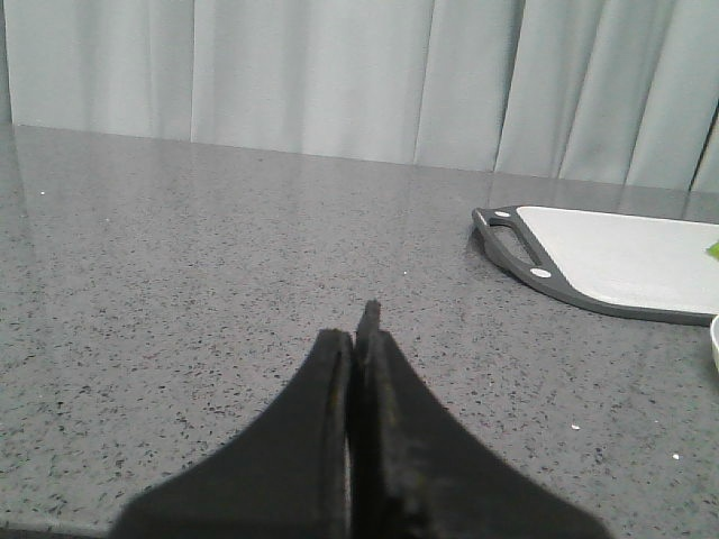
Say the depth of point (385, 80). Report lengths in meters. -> Roughly 0.744 m.
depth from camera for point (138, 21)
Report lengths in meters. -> Roughly 0.718 m.
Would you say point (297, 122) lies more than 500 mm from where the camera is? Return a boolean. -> True
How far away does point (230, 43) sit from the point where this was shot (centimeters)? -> Roughly 72.7 cm.
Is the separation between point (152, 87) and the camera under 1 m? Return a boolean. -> True
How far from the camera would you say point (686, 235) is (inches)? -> Roughly 22.1 in.
